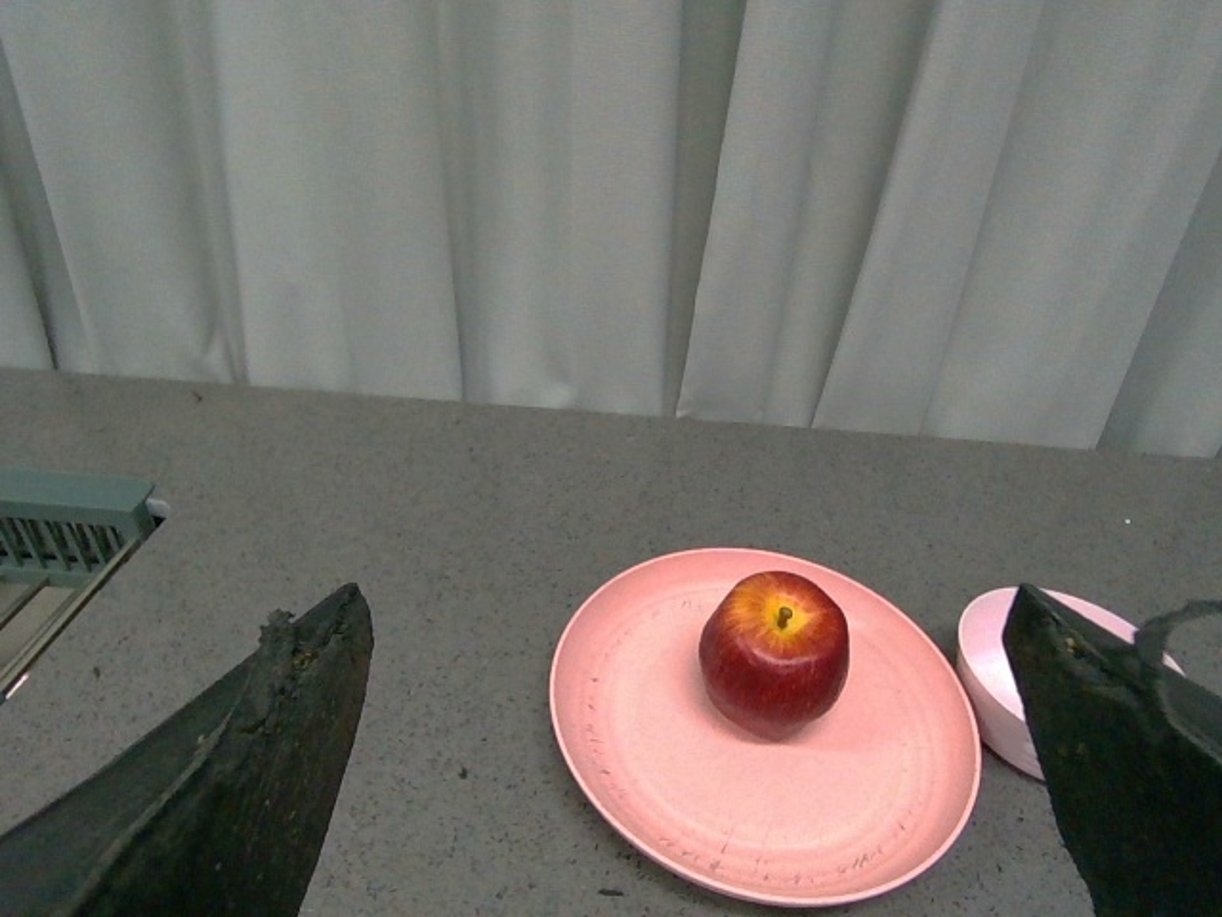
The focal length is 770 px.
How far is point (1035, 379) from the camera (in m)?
0.672
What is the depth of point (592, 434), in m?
0.688
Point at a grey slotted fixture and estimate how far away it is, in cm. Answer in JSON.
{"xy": [69, 526], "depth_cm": 58.3}
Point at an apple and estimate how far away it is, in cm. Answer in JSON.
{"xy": [774, 640], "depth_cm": 38.4}
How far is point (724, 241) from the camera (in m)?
0.605
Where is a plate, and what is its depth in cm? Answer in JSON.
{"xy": [837, 812], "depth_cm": 38.2}
